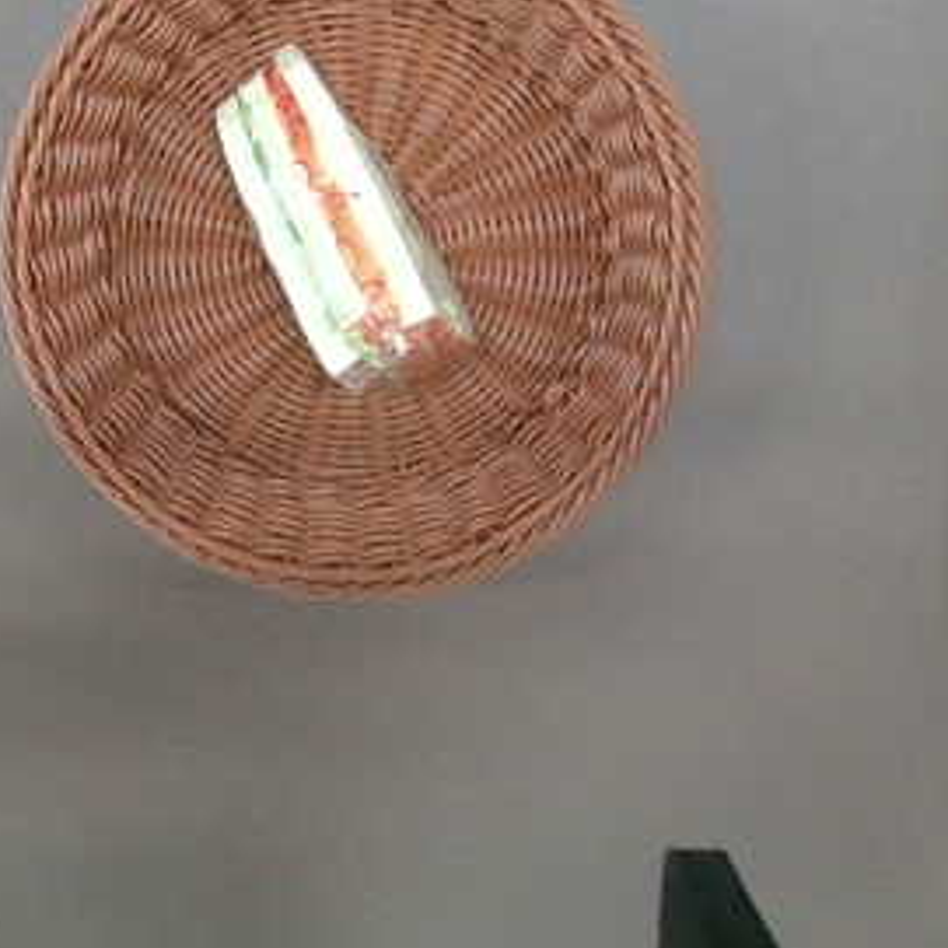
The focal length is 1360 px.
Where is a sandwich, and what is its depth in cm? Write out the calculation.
Position in the image: (337, 222)
Opposite edges: (263, 247), (394, 182)
Apparent size = sqrt((394 - 263)^2 + (247 - 182)^2) = 146 px
Actual size ≈ 5.7 cm
Depth = focal length * actual size / apparent size = 1360 * 5.7 / 146 = 53.1 cm
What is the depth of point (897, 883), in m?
0.687
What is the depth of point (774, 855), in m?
0.684
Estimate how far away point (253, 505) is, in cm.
61.2
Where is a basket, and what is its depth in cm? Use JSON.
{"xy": [120, 383], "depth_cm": 60.4}
